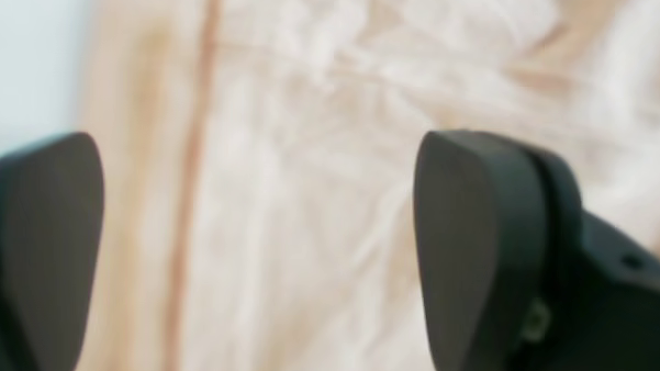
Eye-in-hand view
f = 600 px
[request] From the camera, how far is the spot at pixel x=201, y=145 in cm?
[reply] 17.1 centimetres
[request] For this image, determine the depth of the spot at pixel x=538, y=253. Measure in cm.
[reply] 7.8 centimetres
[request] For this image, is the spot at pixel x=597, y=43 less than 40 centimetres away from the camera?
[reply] yes
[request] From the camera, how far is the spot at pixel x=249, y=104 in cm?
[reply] 17.4 centimetres
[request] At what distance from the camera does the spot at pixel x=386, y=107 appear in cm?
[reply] 18.3 centimetres
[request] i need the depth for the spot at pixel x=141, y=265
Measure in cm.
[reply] 16.8 centimetres
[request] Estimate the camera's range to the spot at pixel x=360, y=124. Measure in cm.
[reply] 18.1 centimetres
